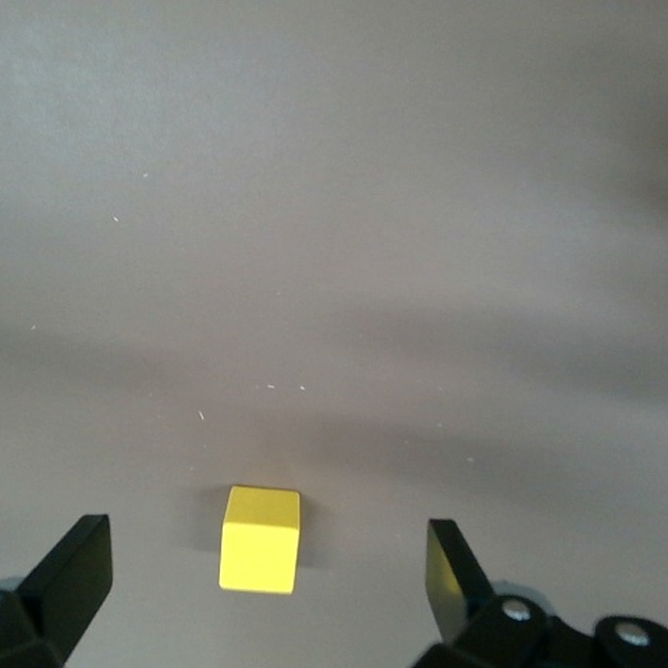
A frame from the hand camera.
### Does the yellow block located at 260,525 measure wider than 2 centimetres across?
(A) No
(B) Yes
B

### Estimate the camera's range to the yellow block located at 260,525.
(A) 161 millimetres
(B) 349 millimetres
B

